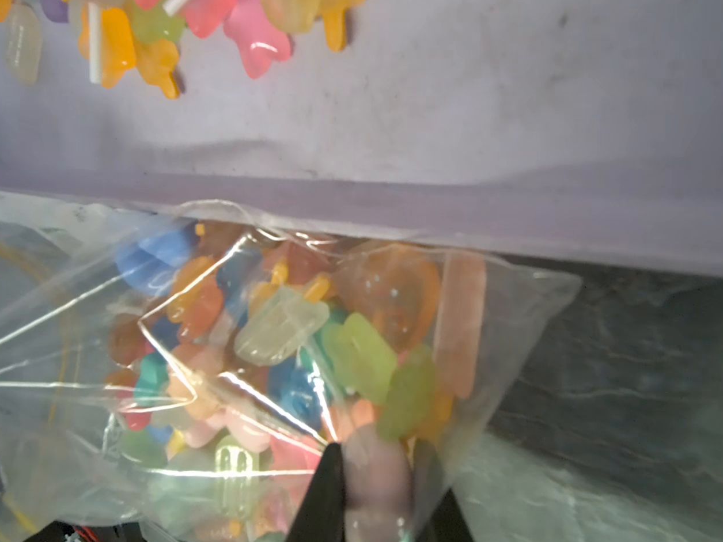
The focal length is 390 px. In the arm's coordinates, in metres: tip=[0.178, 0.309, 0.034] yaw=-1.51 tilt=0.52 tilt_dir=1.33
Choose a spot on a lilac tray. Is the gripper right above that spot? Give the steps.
Lilac tray: at (625, 88)
Where the gripper would land: (412, 410)
Offset right in the image ~ 0.039 m
Offset up in the image ~ 0.082 m
Image right, in the arm's axes = (cos(yaw), sin(yaw)) = (cos(-1.51), sin(-1.51)) = (0.061, -0.998)
Image up, in the arm's axes = (-sin(yaw), cos(yaw)) = (0.998, 0.061)
Move = offset right * image right + offset up * image up = 0.039 * (0.061, -0.998) + 0.082 * (0.998, 0.061) = (0.084, -0.034) m
Goal = tip + move = (0.178, 0.309) + (0.084, -0.034) = (0.262, 0.275) m
Distance to move = sqrt(0.084**2 + (-0.034)**2) = 0.091 m
Lined up (within 0.02 m)? 0.091 >= 0.02, so no
